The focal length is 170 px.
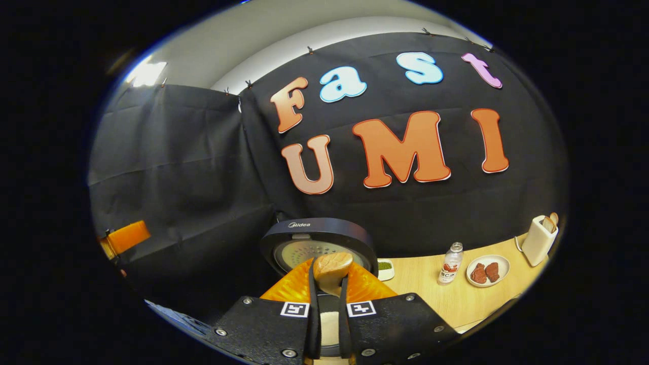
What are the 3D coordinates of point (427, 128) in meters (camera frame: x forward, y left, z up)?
(0.504, -0.399, 0.259)

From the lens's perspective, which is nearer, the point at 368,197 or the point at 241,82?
the point at 368,197

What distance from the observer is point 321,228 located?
8.98 inches

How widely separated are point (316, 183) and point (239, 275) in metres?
0.68

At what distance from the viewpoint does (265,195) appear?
38.77 inches

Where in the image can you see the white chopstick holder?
[538,239]

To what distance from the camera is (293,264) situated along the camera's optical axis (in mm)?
282

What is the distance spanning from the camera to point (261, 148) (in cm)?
93.7

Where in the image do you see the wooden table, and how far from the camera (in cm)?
[424, 293], 34.2 cm

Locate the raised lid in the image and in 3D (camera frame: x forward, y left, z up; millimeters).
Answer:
(317, 238), at (230, 13, -89)

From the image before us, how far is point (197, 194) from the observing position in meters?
0.58

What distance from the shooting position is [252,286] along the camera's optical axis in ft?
2.12

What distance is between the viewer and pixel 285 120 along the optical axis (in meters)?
0.81

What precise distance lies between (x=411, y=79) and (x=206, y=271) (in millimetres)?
1309

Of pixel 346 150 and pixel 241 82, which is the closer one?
pixel 346 150

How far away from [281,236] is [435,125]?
0.67 meters

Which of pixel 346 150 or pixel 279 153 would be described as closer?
pixel 346 150

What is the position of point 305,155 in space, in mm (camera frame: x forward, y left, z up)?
(791, 99, 175)

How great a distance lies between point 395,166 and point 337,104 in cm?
40.5

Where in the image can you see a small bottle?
(449, 264)

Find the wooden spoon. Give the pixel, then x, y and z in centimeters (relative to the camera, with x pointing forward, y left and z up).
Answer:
(332, 264), at (10.6, -0.5, -6.5)

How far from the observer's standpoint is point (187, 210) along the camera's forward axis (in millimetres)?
515
